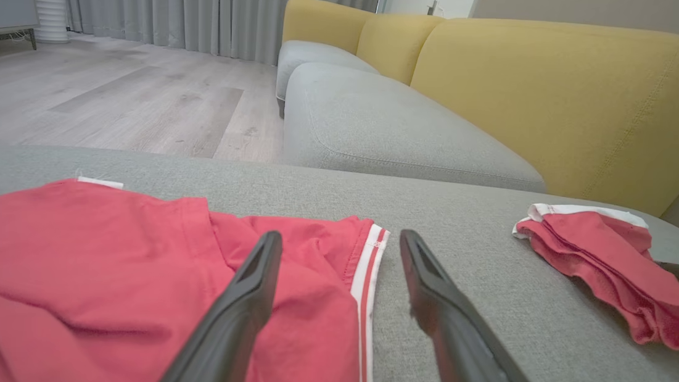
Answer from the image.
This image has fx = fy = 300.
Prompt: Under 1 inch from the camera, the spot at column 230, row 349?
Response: No

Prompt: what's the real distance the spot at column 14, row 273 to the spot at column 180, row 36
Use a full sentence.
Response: The vector from the spot at column 14, row 273 to the spot at column 180, row 36 has a length of 142.8 inches.

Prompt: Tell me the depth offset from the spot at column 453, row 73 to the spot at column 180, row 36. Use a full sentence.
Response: The distance from the camera to the spot at column 180, row 36 exceeds that to the spot at column 453, row 73 by 73.4 inches.

